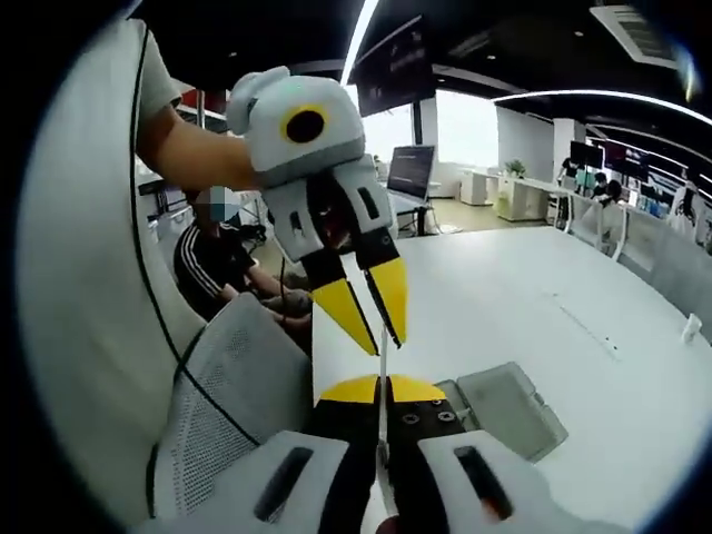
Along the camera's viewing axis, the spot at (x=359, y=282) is 61 centimeters out.
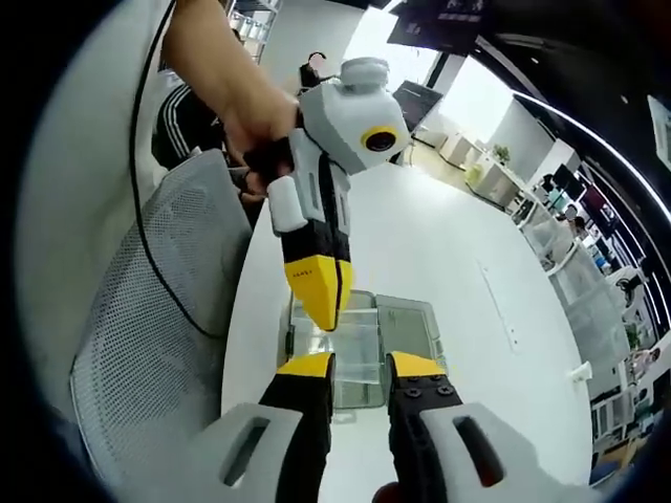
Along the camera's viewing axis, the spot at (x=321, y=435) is 5 centimeters out.
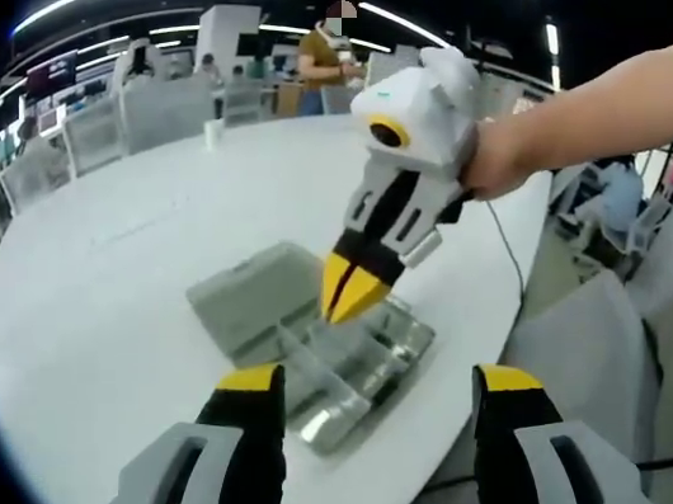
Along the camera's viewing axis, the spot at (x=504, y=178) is 18 centimeters out.
